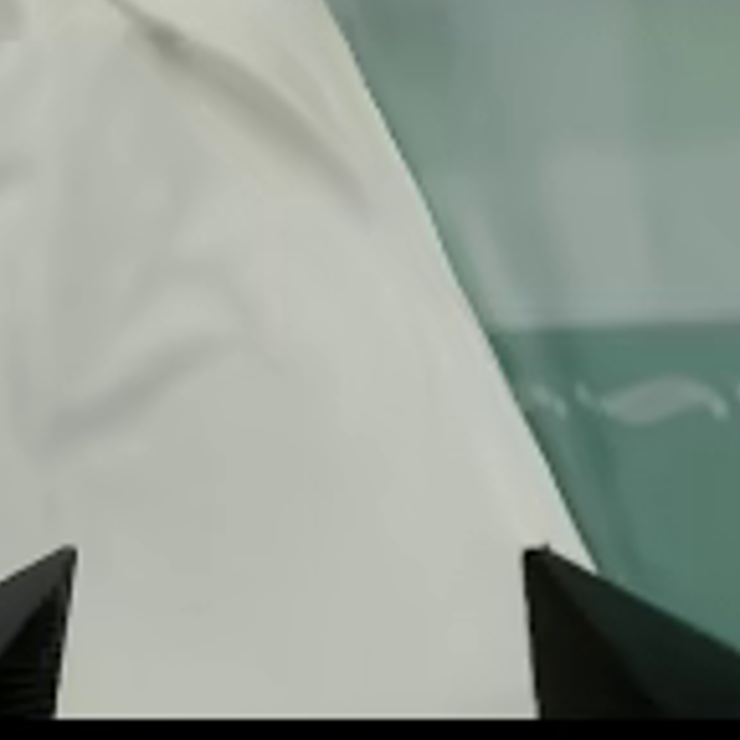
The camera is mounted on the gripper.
Give the depth of the spot at pixel 84,244 relative to the camera. A rough figure will do. Around 13 inches.
Give the depth of the spot at pixel 352,372 relative to the camera. A rough figure will do. Around 12 inches.
Give the depth of the spot at pixel 418,218 relative to the camera. A rough figure will do. Around 11 inches.
Give the depth of the spot at pixel 197,244 relative to the camera. A rough figure will do. Around 13 inches.
Give the depth of the spot at pixel 429,326 relative to the camera. A rough figure will do. Around 11 inches.
Give the depth of the spot at pixel 233,249 relative to the camera. A rough figure will do. Around 12 inches.
